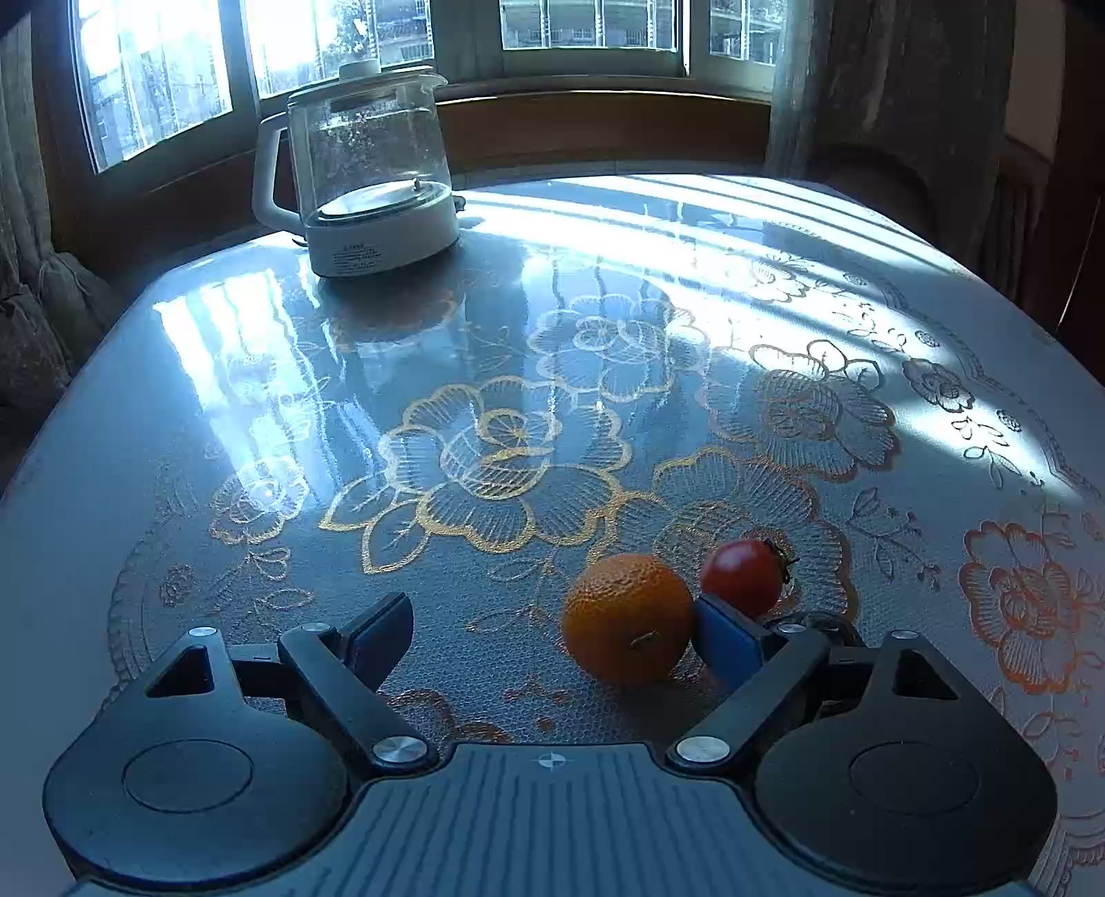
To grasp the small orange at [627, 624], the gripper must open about 3.8 centimetres.
